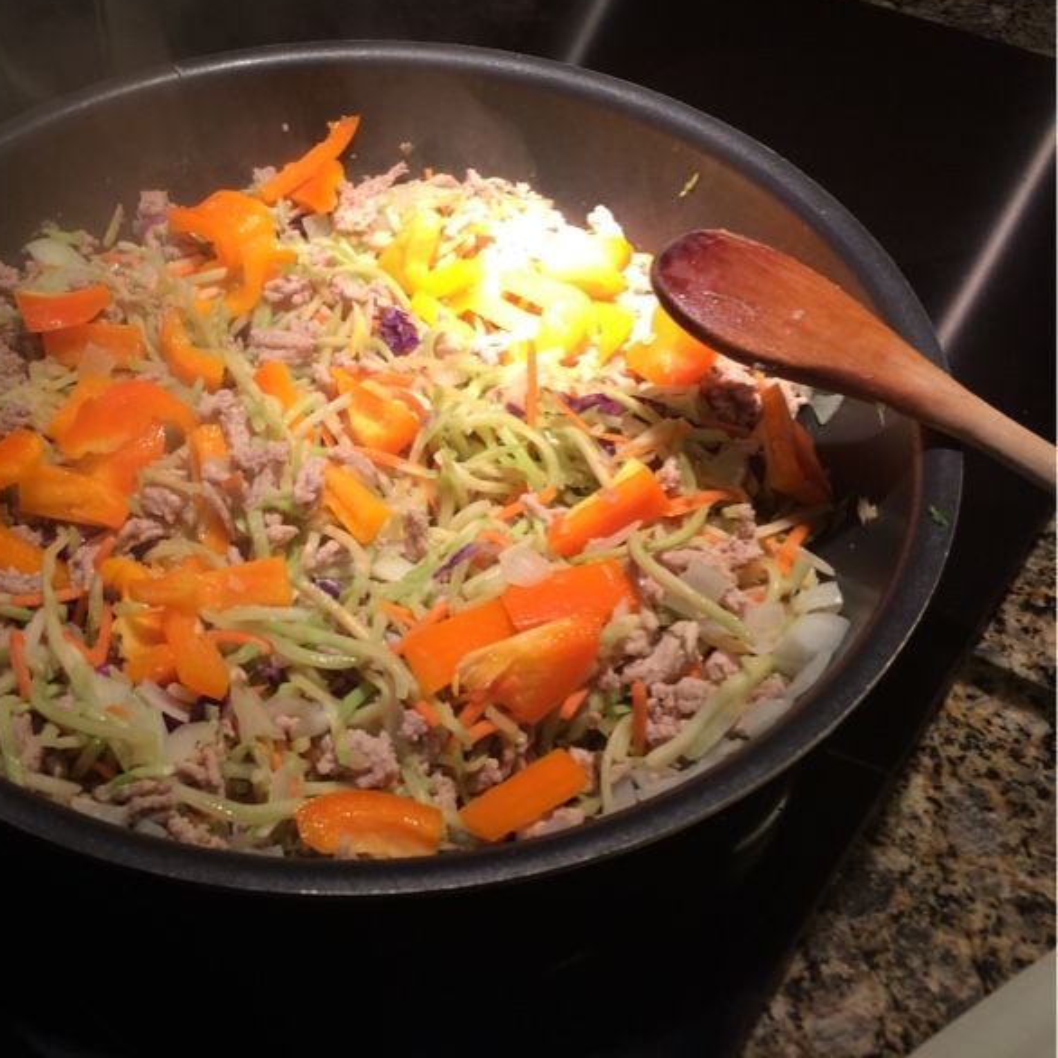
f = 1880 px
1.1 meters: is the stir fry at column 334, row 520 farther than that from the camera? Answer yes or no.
no

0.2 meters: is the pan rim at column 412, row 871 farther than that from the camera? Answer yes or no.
yes

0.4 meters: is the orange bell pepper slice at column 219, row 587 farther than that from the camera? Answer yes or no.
yes

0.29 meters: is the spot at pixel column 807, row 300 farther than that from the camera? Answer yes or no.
yes

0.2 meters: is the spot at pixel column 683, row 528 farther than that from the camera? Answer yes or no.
yes

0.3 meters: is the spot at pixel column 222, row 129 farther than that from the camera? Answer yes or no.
yes

